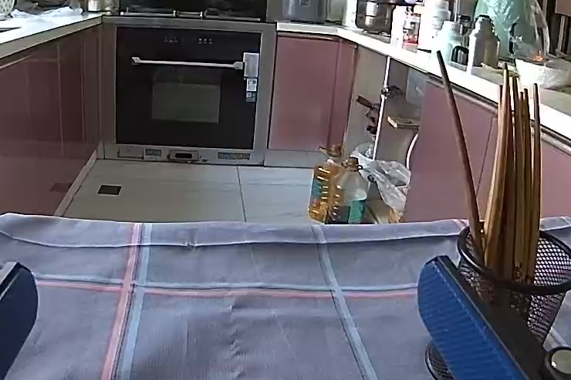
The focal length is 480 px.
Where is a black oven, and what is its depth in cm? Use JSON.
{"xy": [193, 85], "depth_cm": 238.2}
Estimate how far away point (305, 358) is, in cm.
28.1
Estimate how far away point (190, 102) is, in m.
2.412
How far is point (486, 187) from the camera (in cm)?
101.6
